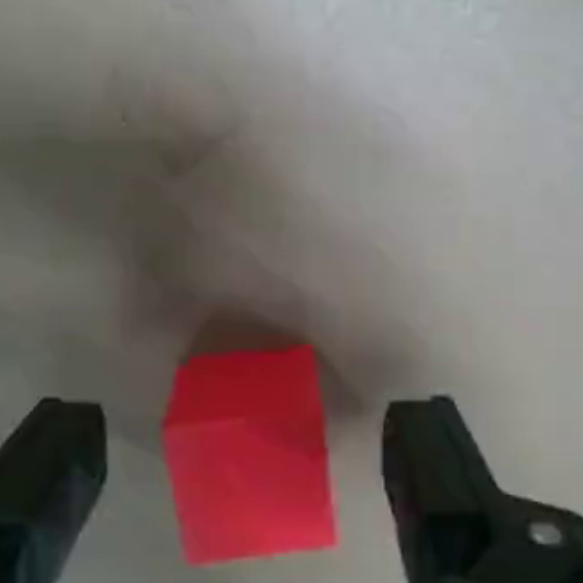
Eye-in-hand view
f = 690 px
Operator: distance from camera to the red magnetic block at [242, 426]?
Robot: Around 5.6 inches.
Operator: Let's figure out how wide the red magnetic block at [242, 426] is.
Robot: 1.3 inches, roughly.
